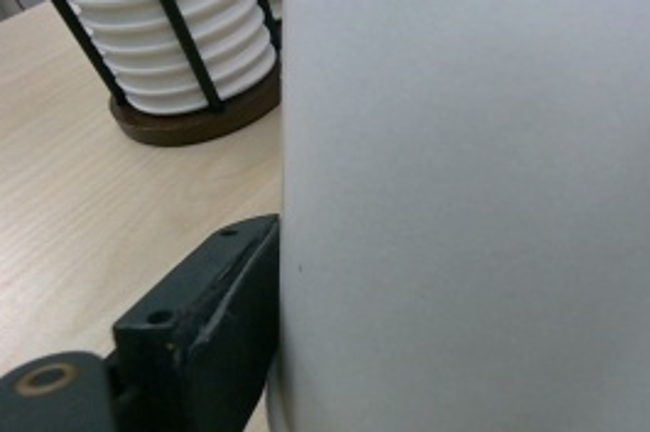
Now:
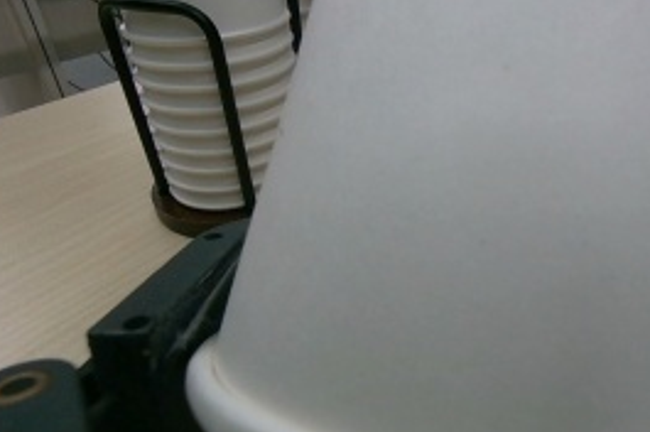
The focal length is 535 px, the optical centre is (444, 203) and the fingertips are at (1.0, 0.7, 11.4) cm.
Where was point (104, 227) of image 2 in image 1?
[66, 147]
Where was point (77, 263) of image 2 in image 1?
[42, 187]
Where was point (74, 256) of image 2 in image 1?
[39, 180]
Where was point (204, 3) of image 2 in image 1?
out of view
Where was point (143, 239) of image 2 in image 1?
[110, 153]
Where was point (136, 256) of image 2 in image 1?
[105, 172]
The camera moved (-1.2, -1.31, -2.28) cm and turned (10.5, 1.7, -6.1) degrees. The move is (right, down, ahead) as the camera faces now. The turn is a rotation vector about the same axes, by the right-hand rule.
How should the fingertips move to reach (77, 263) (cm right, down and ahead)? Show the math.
Same point in image 1: (42, 187)
Lens distortion: small
With the camera's turn undone = (42, 187) rotated by (-10.5, -1.7, 6.1) degrees = (14, 241)
Parallax in x = 14 − 77 = -63 px
Pixels from centre = 14 − 444 = -430 px
Depth = (focal length × move right − pixels from centre × move ahead) / parallax = (535 × (-1.2) − (-430) × (-2.28)) / (-63) = (-642 − 980.4) / (-63) = -1622.4 / (-63) = 25.8 cm
Right of the camera ≈ -18.0 cm
Down from the camera ≈ 2.9 cm
From the fingertips = (right, down, depth) − fingertips = (-18.0, 2.9, 25.8) − (1.0, 0.7, 11.4) = (-19.0, 2.2, 14.4) cm
Between the fingers? no
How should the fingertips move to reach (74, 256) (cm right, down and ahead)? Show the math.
Same point in image 1: (39, 180)
Lens distortion: small
With the camera's turn undone = (39, 180) rotated by (-10.5, -1.7, 6.1) degrees = (12, 234)
Parallax in x = 12 − 74 = -62 px
Pixels from centre = 12 − 444 = -432 px
Depth = (focal length × move right − pixels from centre × move ahead) / parallax = (535 × (-1.2) − (-432) × (-2.28)) / (-62) = (-642 − 984.96) / (-62) = -1626.96 / (-62) = 26.2 cm
Right of the camera ≈ -18.3 cm
Down from the camera ≈ 2.6 cm
From the fingertips = (right, down, depth) − fingertips = (-18.3, 2.6, 26.2) − (1.0, 0.7, 11.4) = (-19.3, 1.9, 14.8) cm
Between the fingers? no
